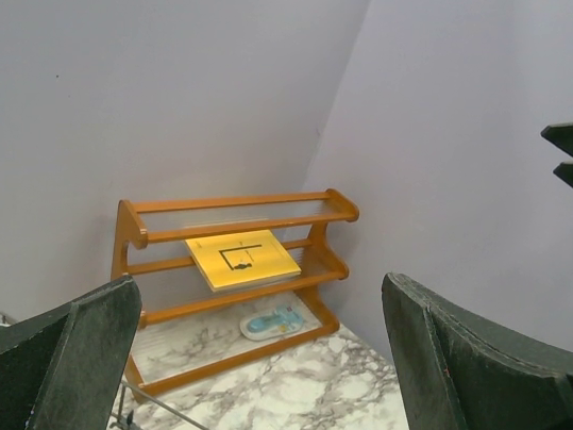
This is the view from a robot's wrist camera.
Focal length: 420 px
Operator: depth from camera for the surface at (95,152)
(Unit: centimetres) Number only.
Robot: 62.9
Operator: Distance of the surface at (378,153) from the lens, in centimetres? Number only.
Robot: 94.8
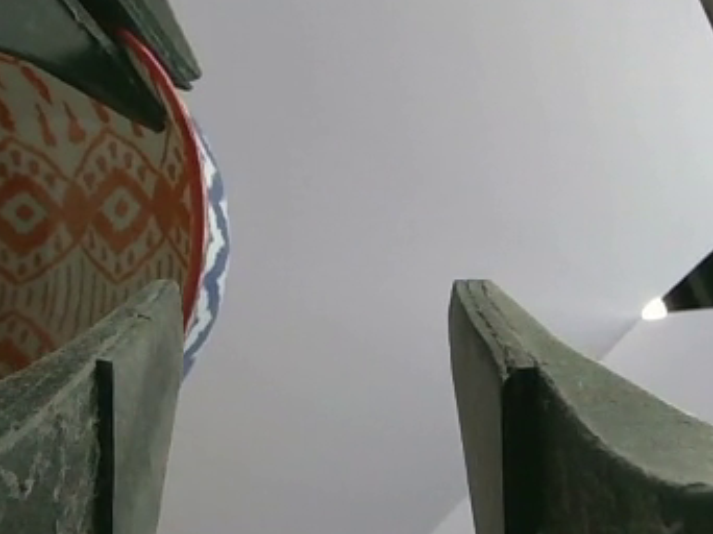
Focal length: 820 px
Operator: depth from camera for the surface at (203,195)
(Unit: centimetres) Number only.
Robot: 18.5
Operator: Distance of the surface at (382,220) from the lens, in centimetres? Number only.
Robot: 79.6
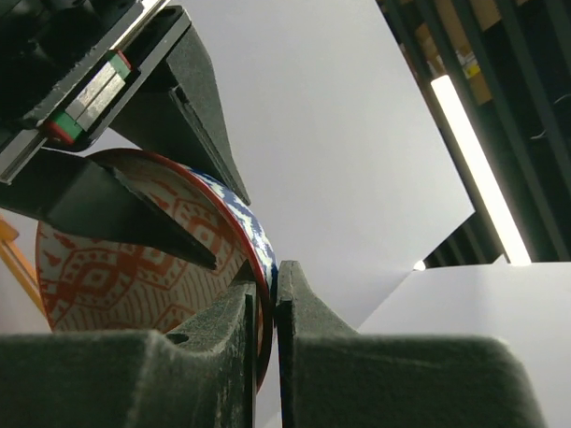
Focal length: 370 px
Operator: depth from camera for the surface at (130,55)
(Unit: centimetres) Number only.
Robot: 11.6
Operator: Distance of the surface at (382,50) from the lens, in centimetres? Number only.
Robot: 93.3
